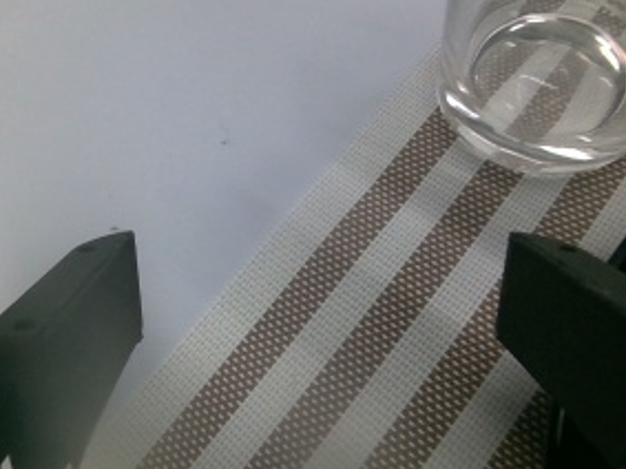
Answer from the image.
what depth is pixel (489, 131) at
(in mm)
155 mm.

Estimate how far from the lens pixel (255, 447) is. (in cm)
12.9 cm.

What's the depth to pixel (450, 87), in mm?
163 mm.

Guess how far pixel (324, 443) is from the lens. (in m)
0.128 m.

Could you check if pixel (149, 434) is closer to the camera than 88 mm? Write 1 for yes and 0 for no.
0

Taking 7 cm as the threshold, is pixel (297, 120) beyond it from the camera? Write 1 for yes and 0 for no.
1

